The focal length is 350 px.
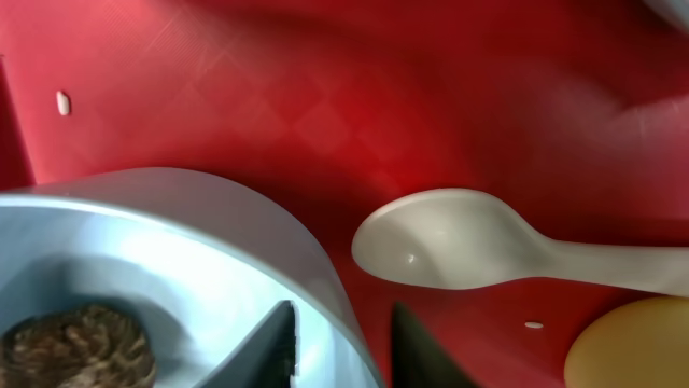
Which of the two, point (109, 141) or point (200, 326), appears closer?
point (109, 141)

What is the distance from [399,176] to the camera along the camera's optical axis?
101mm

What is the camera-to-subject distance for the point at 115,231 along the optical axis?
0.10 m

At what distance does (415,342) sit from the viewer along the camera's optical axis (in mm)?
69

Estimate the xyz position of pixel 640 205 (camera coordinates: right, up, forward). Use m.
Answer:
(0.091, -0.003, 0.107)

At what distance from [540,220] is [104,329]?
0.467 feet

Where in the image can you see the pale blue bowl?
(163, 237)

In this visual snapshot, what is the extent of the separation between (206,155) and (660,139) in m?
0.13

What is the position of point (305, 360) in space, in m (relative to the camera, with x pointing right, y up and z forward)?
(-0.014, -0.056, 0.119)

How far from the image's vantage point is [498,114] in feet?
0.31

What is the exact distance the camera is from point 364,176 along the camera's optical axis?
0.10 m

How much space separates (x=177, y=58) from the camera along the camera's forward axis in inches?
3.41

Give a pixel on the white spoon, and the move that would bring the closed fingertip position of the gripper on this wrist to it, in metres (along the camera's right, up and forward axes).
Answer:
(452,243), offset (0.032, 0.020, 0.005)

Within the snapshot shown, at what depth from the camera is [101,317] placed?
0.11m

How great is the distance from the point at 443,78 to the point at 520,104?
0.075 feet

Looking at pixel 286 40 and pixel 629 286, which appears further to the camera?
pixel 629 286

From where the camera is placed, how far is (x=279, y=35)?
8.5 cm

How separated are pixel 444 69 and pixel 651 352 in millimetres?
102
